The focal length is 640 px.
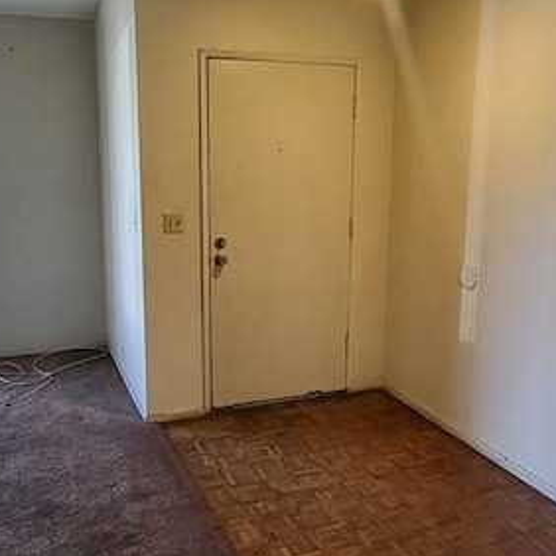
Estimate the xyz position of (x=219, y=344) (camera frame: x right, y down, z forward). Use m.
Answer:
(-0.33, 0.37, 3.66)

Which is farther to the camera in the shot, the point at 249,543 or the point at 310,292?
the point at 310,292

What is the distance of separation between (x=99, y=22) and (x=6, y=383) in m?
2.49

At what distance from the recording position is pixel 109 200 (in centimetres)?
445

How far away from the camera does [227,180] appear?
3.49 metres

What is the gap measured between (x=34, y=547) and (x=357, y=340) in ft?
7.16

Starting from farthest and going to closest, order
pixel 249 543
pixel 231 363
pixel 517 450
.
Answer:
pixel 231 363
pixel 517 450
pixel 249 543

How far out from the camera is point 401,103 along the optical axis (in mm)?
3707

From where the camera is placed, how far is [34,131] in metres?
4.54

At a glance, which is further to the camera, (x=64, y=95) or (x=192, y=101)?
(x=64, y=95)

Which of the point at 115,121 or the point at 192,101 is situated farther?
the point at 115,121

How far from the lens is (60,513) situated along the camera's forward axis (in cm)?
270

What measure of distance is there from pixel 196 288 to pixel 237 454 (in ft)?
2.96

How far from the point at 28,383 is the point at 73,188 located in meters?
1.44

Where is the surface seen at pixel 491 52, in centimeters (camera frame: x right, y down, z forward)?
(100, -106, 299)

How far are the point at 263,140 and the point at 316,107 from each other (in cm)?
37

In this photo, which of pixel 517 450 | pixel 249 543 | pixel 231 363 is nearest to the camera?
pixel 249 543

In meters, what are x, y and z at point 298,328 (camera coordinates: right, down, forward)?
(0.13, 0.29, 3.85)

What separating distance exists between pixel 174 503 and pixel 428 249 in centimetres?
186

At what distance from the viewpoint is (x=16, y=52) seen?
14.5ft

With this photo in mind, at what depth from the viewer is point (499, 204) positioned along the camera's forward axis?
9.84 ft

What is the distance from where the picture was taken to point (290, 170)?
3627 mm

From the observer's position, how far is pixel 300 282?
3.79 m
